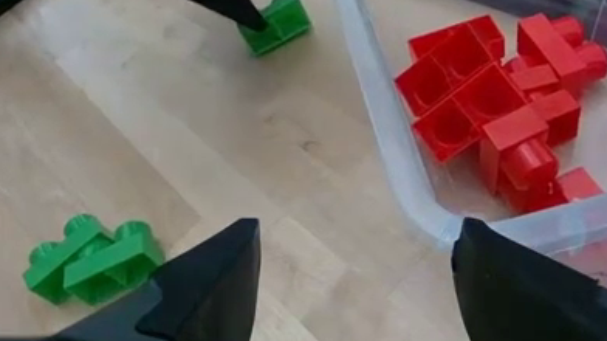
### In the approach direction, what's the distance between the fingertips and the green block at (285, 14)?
39.3 cm forward.

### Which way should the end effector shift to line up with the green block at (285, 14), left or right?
Pretty sure it's left.

